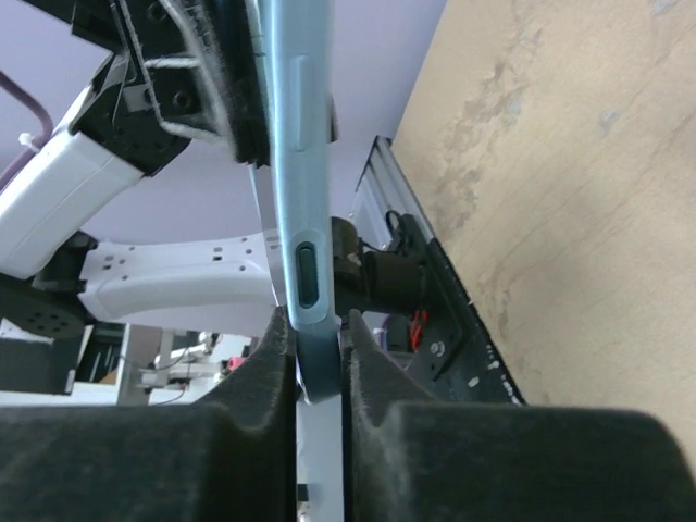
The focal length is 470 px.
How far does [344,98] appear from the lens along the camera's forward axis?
0.666 m

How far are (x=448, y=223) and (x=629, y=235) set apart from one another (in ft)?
0.703

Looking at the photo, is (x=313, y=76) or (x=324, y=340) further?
(x=324, y=340)

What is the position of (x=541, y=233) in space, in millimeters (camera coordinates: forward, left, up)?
(355, -142, 20)

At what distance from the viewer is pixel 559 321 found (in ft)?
1.066

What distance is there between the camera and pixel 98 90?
0.280m

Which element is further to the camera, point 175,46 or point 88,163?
point 88,163

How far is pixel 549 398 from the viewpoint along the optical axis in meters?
0.323

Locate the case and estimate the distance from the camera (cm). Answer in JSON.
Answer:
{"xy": [301, 163], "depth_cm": 9.3}

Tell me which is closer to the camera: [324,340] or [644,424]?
[644,424]

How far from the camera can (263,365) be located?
0.311 feet

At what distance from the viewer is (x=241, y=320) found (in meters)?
1.014

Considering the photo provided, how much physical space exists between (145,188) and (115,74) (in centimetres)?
46.7

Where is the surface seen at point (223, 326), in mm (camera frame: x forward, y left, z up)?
(1021, 273, -144)

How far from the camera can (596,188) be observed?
312 millimetres

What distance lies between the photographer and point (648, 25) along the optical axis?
29.2 cm

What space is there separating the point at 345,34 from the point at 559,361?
1.573 feet

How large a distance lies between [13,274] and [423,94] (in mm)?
482
